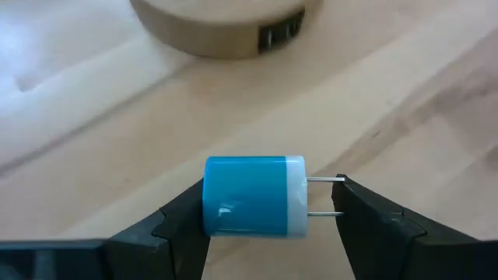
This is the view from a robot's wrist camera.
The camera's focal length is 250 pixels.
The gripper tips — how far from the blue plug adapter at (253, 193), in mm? 31 millimetres
